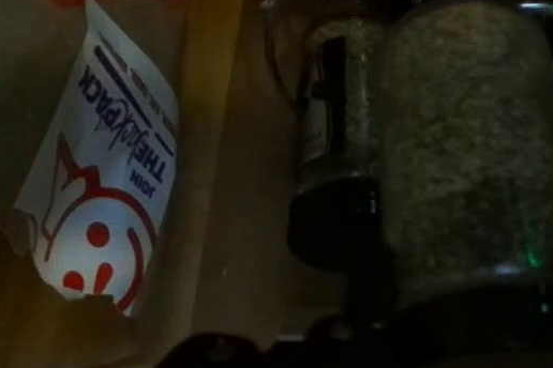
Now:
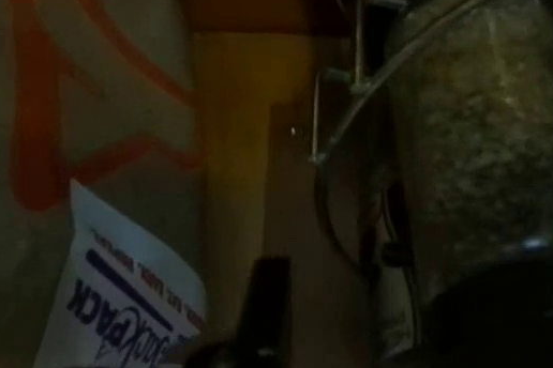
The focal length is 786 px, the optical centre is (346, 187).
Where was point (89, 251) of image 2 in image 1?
[96, 47]
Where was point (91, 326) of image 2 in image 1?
[93, 105]
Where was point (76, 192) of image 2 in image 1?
[89, 3]
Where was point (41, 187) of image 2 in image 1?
out of view
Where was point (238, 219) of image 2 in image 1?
[207, 73]
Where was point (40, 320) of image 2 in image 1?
[59, 86]
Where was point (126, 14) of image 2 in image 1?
out of view
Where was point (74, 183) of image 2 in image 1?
out of view
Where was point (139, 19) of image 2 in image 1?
out of view
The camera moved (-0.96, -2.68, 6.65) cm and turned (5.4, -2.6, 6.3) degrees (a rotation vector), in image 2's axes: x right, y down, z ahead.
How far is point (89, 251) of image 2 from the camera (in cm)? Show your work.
In image 1: (96, 47)
Lens distortion: small
Without the rotation = (96, 47) rotated by (-5.4, 2.6, -6.3) degrees = (128, 149)
Shift in y = 149 - 251 = -102 px
Pixels from centre = 149 - 187 = -38 px
Depth = (focal length · move down - pixels from centre · move ahead) / shift = (786 · (-2.68) - (-38) · 6.65) / (-102) = (-2106.48 - (-252.7)) / (-102) = -1853.78 / (-102) = 18.2 cm
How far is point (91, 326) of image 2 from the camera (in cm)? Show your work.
In image 1: (93, 105)
Lens distortion: small
Without the rotation = (93, 105) rotated by (-5.4, 2.6, -6.3) degrees = (129, 206)
Shift in y = 206 - 326 = -120 px
Pixels from centre = 206 - 187 = 19 px
Depth = (focal length · move down - pixels from centre · move ahead) / shift = (786 · (-2.68) - 19 · 6.65) / (-120) = (-2106.48 - 126.35) / (-120) = -2232.83 / (-120) = 18.6 cm
